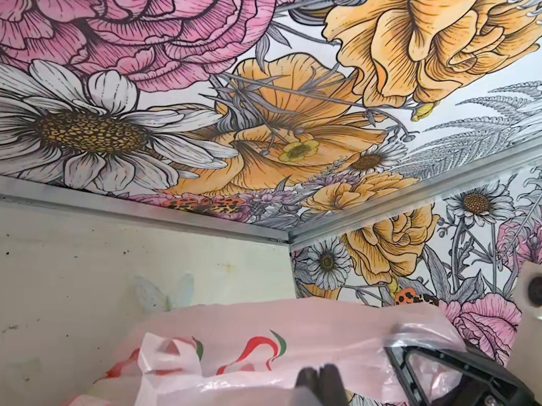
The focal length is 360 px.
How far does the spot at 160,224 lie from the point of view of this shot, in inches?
Close to 24.7 inches.
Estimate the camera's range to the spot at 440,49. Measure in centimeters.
36.3 centimeters or so.
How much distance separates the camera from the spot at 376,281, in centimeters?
79.3 centimeters from the camera.
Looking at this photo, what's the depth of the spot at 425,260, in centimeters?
73.0 centimeters or so.
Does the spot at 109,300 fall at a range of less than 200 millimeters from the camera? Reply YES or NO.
NO.
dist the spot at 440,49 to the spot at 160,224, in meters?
Approximately 0.483 meters.
